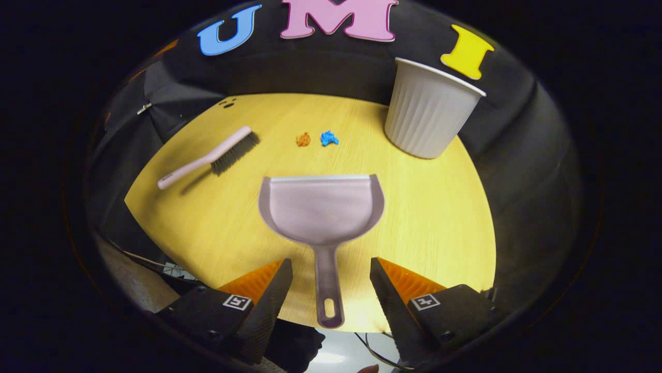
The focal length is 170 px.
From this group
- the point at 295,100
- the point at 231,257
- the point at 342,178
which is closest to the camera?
the point at 231,257

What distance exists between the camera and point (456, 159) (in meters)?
0.379

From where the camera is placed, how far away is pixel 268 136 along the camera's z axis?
395 mm

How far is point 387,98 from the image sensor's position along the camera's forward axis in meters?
0.498

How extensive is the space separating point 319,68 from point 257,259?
2.061 feet

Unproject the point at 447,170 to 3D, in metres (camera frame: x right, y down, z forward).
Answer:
(0.298, -0.060, 0.349)

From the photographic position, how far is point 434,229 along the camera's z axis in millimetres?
252

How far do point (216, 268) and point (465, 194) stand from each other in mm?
539

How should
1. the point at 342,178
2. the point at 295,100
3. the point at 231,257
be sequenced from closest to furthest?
the point at 231,257 < the point at 342,178 < the point at 295,100

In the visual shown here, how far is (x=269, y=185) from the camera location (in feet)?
0.925

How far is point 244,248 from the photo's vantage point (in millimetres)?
221

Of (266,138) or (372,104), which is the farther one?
(372,104)

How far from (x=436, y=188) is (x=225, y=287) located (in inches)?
15.34

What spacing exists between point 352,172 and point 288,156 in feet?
0.487

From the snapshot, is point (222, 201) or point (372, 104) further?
point (372, 104)

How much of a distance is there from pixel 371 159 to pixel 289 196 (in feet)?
0.654

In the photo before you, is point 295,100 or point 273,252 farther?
point 295,100

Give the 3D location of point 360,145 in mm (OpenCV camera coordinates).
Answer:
(69, -124, 386)

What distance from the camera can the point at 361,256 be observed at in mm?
229

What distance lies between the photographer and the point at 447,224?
25.9 centimetres

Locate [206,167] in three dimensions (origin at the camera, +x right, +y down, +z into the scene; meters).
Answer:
(-0.310, -0.064, 0.319)

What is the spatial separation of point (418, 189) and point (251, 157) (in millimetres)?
379

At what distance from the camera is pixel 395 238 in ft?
0.807
